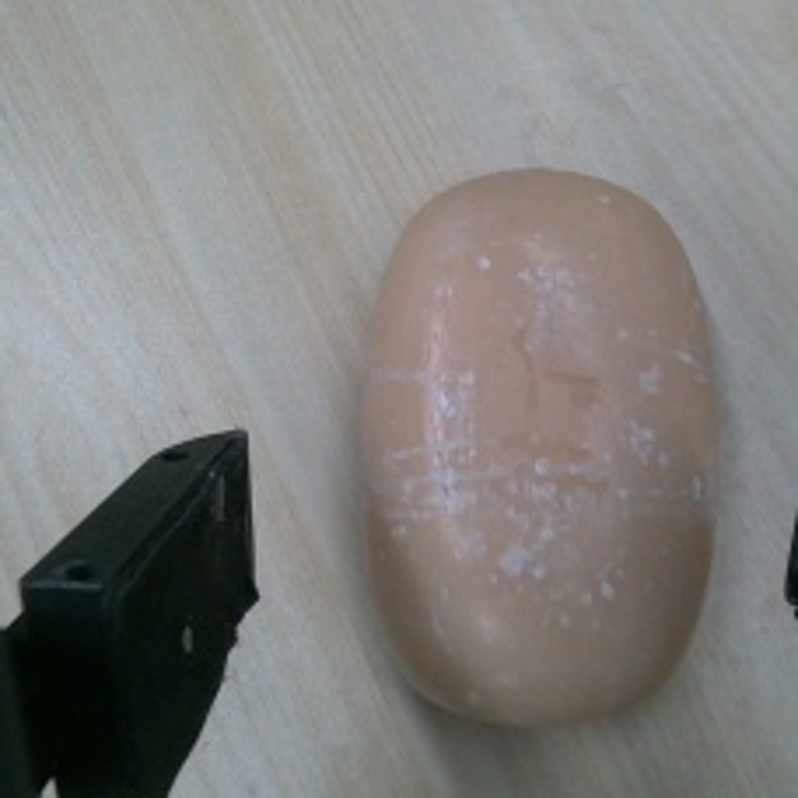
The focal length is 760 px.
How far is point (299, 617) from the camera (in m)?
0.138
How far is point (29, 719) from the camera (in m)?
0.065
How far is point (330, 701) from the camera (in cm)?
13.6
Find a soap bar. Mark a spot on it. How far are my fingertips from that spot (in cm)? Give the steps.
Where the fingertips would meet: pixel (506, 463), depth ~ 11.2 cm
Soap bar: pixel (537, 411), depth ~ 11.7 cm
Forward = object depth - fingertip depth = 11.7 - 11.2 = 0.5 cm
Right of the fingertips ~ 0.5 cm
Down from the fingertips ~ -0.8 cm
Straight-line distance = sqrt(forward**2 + right**2 + down**2) = sqrt(0.5**2 + 0.5**2 + (-0.8)**2) = 1.1 cm
